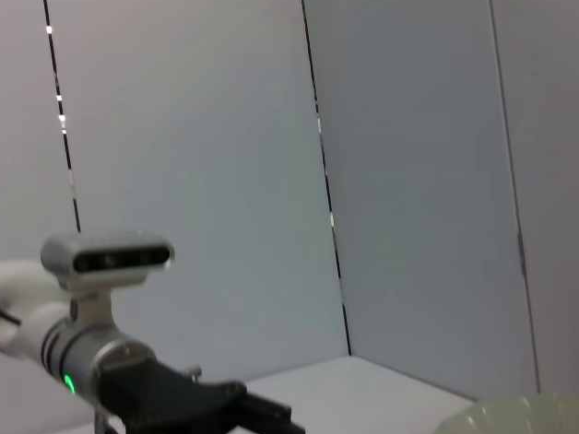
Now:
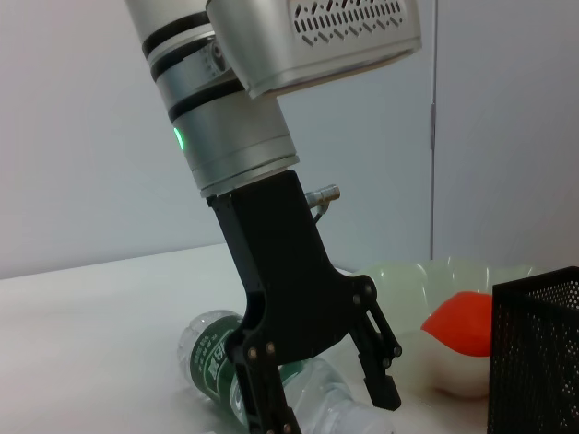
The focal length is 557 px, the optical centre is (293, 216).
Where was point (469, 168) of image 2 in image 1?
[563, 292]
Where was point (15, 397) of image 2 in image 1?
out of view
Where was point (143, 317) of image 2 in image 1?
out of view
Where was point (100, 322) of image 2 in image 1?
out of view
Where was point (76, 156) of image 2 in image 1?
[186, 288]
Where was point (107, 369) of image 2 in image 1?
out of view
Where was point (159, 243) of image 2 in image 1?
[263, 362]
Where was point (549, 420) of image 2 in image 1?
out of view
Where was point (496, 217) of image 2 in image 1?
out of view
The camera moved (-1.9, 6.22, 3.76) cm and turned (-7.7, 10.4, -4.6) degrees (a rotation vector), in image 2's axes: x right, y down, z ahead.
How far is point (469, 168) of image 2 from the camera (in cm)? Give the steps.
Same point in image 1: (563, 292)
Lens distortion: small
Without the rotation = (563, 292) rotated by (7.7, -10.4, 4.6) degrees = (441, 230)
Parallax in y = 230 − 168 = 62 px
Pixels from centre = 230 − 216 = 14 px
Depth = (focal length × move down − pixels from centre × move ahead) ÷ parallax = (557 × 6.22 − 14 × 3.76) ÷ 62 = (3464.54 − 52.64) ÷ 62 = 3411.9 ÷ 62 = 55.0 cm
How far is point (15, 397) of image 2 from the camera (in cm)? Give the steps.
Same point in image 1: out of view, so can't triangulate
Depth ≈ 42.2 cm
